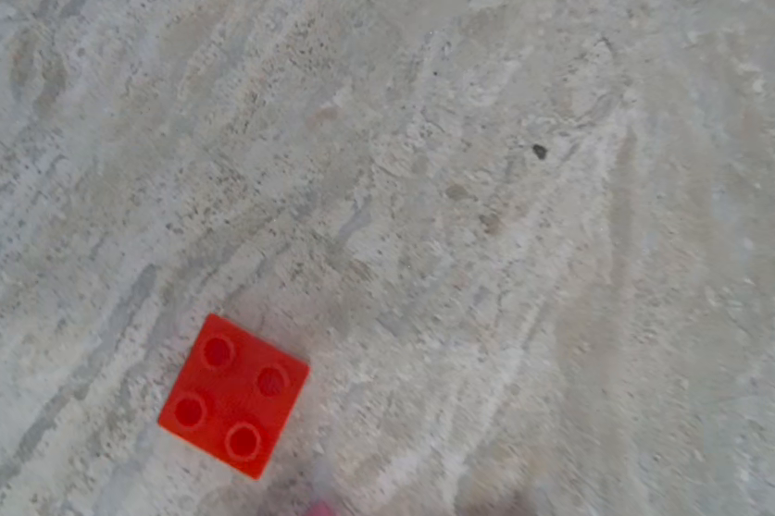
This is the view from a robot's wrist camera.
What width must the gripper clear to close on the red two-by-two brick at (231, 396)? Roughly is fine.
31 mm
